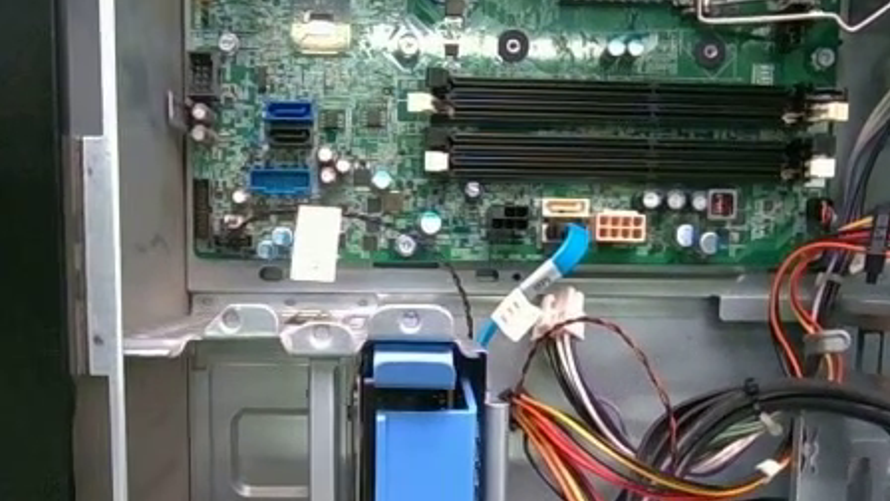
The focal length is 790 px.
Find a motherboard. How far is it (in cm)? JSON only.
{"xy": [459, 54], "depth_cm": 28.8}
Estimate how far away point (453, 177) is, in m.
0.291
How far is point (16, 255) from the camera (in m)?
0.139
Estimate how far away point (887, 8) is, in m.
0.275
